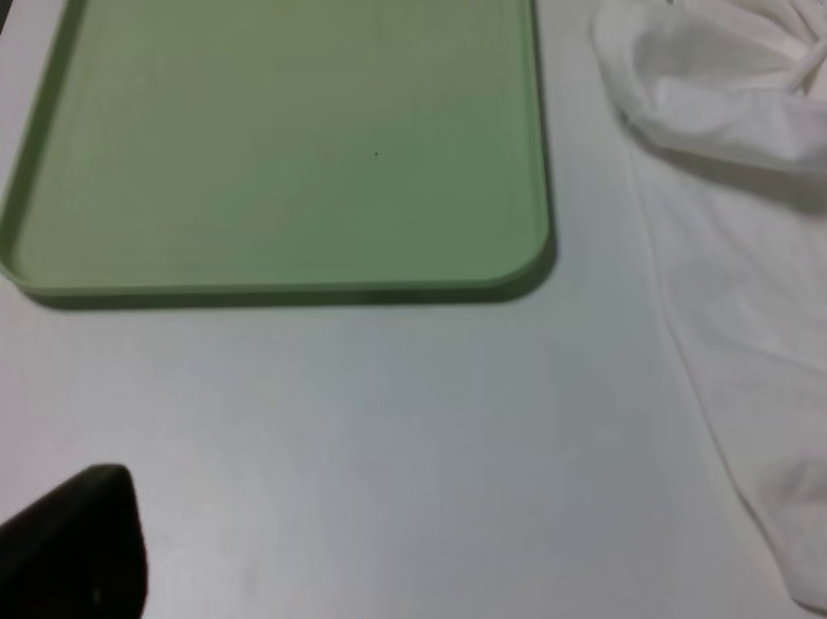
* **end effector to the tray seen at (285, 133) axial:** 0.347 m
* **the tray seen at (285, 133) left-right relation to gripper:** left
